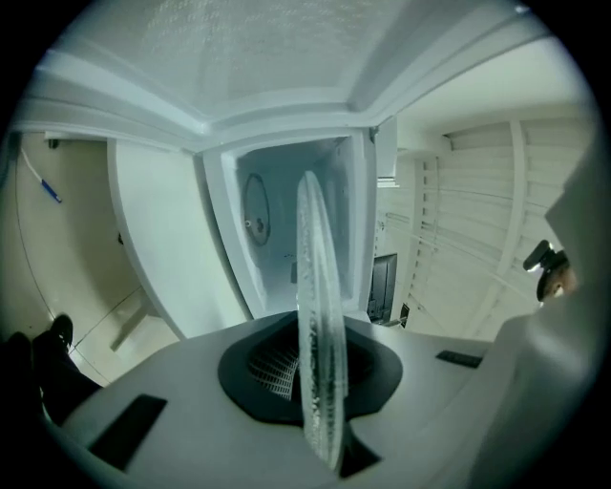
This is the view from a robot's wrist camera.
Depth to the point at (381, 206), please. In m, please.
~3.61 meters

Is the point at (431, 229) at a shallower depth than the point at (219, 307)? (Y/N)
N

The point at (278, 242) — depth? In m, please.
~0.46 meters

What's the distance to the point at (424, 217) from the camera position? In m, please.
~2.26 meters

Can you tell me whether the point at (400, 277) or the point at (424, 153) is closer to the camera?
the point at (424, 153)

